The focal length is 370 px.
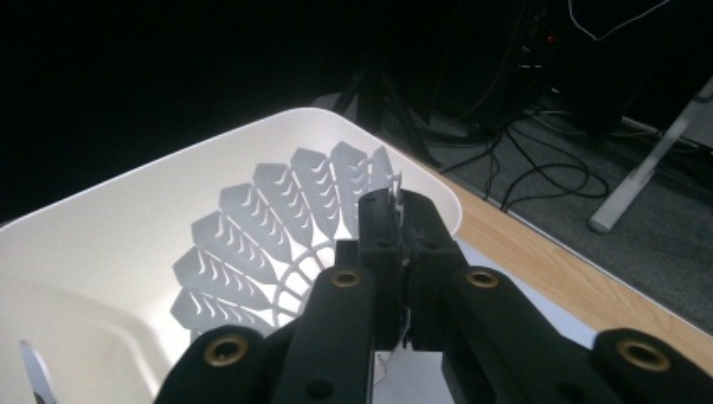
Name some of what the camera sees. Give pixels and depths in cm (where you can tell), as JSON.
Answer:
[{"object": "bin", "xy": [108, 253], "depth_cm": 27.0}, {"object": "shuttlecock", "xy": [269, 241]}]

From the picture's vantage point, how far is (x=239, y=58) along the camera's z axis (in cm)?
118.2

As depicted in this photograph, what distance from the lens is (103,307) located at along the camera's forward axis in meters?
0.291

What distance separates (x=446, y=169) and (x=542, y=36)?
0.809m

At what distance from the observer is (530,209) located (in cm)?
136.1

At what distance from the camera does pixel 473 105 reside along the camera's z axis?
1.446 m

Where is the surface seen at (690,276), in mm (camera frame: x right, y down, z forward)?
(1072, 242, 1165)

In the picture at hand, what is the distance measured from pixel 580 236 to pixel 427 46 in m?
0.881

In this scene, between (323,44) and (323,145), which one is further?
(323,44)

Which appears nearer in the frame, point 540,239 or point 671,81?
point 540,239

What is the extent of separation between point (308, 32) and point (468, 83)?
2.055 feet

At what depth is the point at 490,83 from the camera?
1.354 m

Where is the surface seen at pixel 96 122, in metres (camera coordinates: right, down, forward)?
(-0.701, -0.215, 0.982)

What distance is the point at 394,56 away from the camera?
1.460 m

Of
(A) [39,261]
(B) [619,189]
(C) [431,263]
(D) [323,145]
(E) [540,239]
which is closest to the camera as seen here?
(C) [431,263]

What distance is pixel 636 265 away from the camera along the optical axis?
1.191 m

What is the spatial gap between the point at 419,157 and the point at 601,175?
2.494ft

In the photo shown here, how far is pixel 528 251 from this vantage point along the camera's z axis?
436mm
